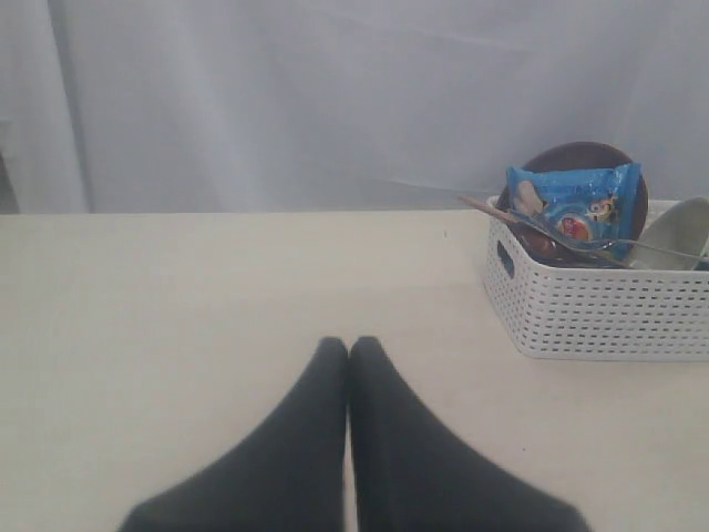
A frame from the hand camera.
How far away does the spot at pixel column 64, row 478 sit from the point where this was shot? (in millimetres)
341 millimetres
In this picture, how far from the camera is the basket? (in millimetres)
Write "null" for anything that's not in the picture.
427 millimetres
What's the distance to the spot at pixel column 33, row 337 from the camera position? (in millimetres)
460 millimetres
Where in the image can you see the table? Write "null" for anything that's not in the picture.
column 167, row 321
